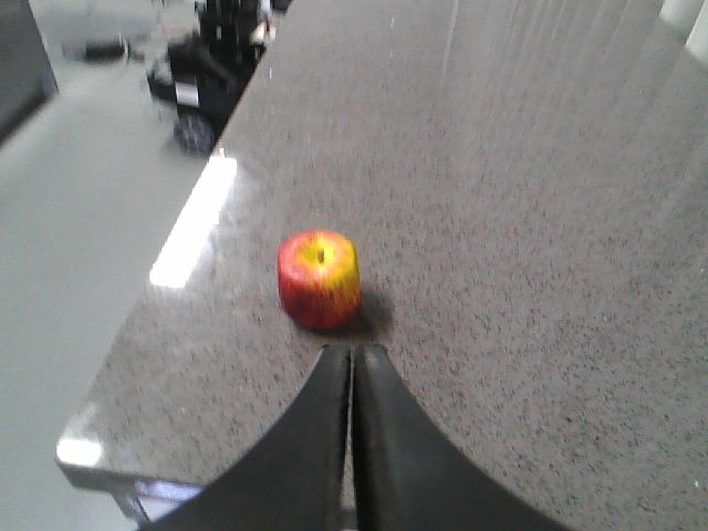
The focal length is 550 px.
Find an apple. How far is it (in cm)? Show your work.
Location: (320, 280)
Edge pixels: (319, 230), (319, 330)
Size in the image = 330 - 230 = 100 px
True size ≈ 7.9 cm
Distance = focal length · true size / size in the image = 550 · 7.9 / 100 = 43.5 cm
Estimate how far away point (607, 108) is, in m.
0.739
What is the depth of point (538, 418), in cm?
39.8
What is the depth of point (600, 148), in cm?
66.5
